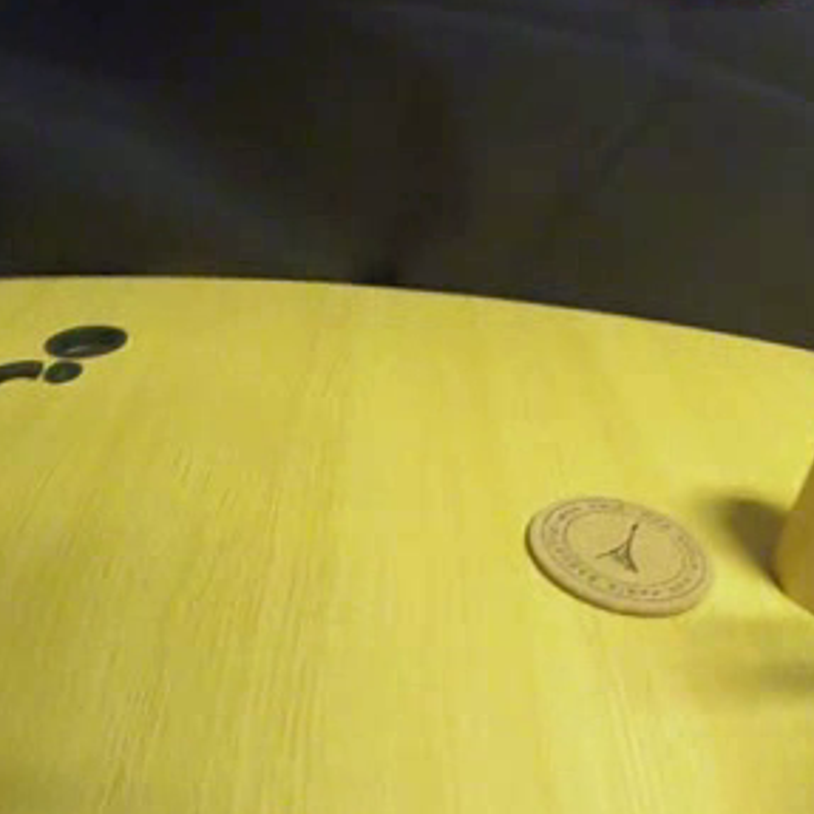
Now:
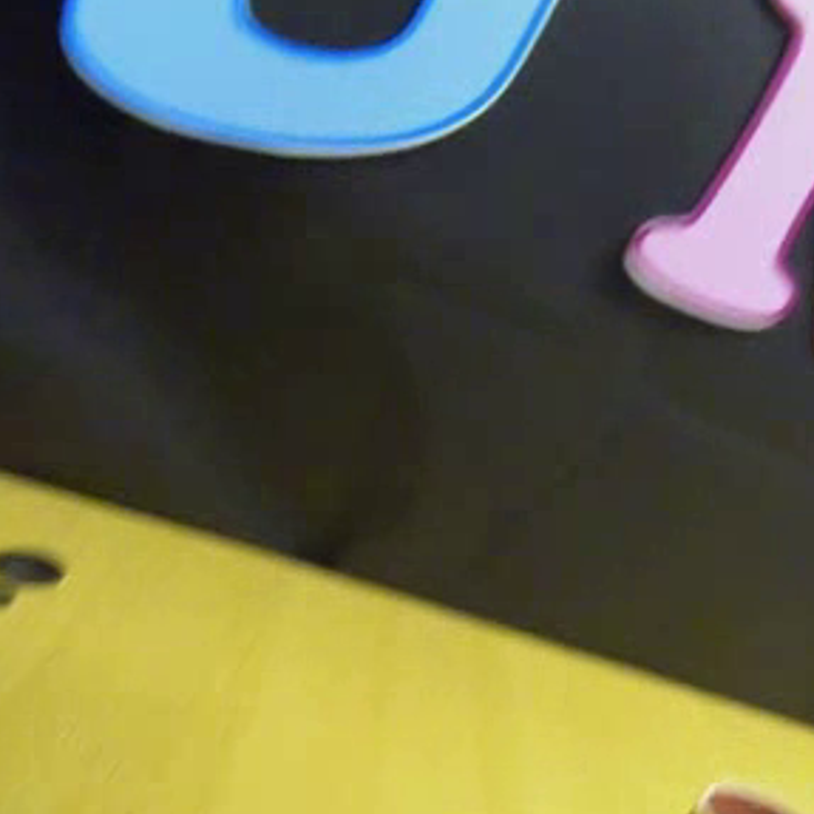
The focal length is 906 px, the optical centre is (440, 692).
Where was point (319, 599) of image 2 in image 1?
[393, 319]
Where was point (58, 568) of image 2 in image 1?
[117, 336]
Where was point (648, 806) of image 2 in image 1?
[778, 447]
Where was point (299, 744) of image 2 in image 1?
[416, 444]
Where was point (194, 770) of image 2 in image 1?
[318, 482]
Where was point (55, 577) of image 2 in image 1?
[116, 344]
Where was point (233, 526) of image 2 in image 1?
[286, 265]
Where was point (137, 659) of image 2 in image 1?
[220, 397]
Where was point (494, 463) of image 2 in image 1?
[538, 153]
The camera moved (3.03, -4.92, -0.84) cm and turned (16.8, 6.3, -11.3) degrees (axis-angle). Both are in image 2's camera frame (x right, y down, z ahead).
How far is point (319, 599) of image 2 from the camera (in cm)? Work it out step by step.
Match in image 1: (393, 319)
Lens distortion: too large to triangulate
Estimated depth ≈ 68.1 cm
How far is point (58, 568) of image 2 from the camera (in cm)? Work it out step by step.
Match in image 1: (117, 336)
Lens distortion: too large to triangulate
Estimated depth ≈ 58.1 cm
